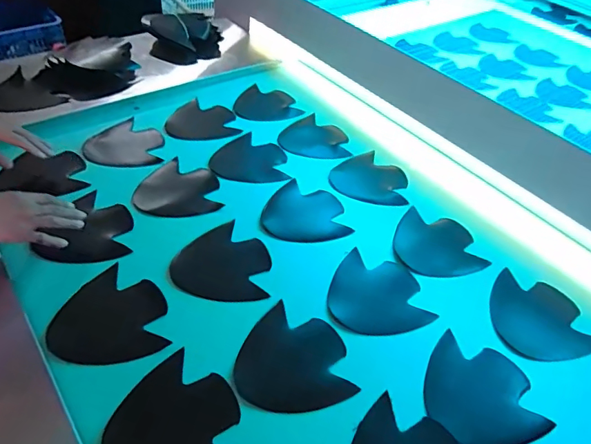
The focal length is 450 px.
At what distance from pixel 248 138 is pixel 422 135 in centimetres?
51.8

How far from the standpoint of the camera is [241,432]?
0.644 m

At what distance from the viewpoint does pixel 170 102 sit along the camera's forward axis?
4.171 feet

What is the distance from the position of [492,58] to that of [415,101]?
40.8cm

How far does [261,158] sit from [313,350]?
0.531 metres

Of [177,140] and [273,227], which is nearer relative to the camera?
[273,227]

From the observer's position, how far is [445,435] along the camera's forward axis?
0.665m

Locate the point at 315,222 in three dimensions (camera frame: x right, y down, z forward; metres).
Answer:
(0.044, 0.001, 0.975)

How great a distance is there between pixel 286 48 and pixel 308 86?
20.0 centimetres

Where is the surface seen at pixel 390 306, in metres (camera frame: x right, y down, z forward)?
(0.174, 0.155, 0.831)

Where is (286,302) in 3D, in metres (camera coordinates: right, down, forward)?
(-0.015, 0.144, 0.812)

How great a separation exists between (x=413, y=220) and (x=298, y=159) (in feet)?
1.061

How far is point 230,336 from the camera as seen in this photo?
2.489 feet

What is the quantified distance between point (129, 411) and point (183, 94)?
92.1 cm

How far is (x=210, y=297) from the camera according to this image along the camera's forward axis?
2.705ft

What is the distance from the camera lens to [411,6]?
2.022m

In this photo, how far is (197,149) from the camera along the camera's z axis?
1120 millimetres

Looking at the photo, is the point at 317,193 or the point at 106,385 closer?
the point at 106,385

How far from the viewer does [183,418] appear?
65.7cm

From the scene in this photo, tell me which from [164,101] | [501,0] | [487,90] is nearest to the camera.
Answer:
[164,101]

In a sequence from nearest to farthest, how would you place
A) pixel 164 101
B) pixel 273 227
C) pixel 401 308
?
1. pixel 401 308
2. pixel 273 227
3. pixel 164 101

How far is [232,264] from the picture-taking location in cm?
87.2

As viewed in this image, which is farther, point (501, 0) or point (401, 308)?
point (501, 0)
